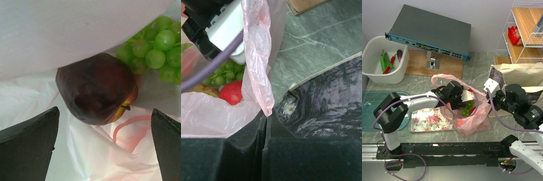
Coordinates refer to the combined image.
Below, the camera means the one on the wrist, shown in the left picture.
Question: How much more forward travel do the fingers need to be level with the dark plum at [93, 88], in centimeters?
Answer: 1.2

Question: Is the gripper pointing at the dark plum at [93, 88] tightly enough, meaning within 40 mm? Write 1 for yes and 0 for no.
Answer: 1

